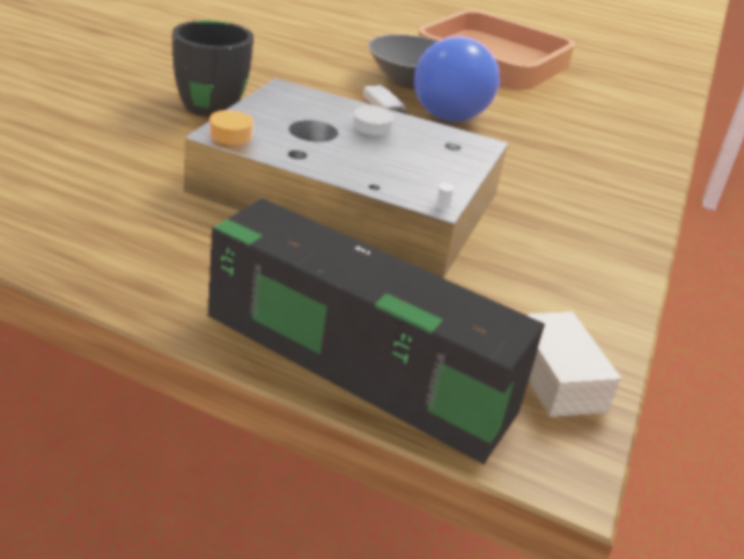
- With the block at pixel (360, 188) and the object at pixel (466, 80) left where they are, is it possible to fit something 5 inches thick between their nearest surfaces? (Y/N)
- N
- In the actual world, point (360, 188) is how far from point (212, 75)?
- 7 inches
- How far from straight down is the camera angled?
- 55°
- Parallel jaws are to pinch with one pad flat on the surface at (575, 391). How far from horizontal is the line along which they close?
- 0°
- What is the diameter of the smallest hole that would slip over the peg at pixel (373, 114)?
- 1 inch
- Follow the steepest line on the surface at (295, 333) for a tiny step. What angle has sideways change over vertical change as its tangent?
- 0°
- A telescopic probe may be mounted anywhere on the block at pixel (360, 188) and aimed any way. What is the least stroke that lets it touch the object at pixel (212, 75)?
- 1 inch
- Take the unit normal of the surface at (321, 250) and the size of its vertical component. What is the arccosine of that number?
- 0°
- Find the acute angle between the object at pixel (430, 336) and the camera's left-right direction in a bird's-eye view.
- 31°
